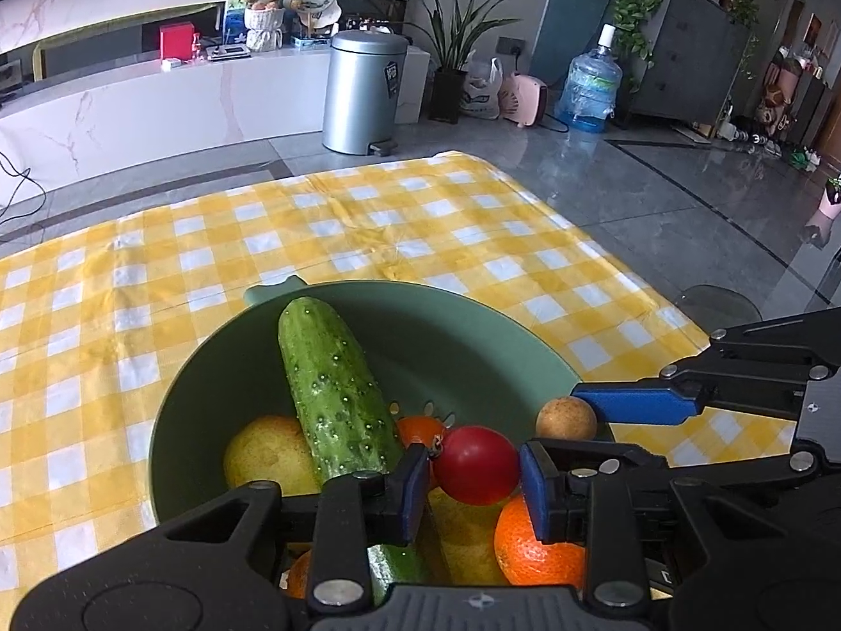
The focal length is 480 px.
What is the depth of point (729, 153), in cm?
296.3
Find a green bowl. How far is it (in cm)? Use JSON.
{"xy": [440, 347], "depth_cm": 26.7}
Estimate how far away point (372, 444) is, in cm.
16.8
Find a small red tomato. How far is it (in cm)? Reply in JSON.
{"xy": [476, 466], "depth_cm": 14.8}
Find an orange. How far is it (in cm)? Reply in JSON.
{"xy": [526, 561], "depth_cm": 15.0}
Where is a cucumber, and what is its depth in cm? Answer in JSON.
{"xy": [348, 425], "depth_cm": 17.0}
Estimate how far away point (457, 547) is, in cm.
17.4
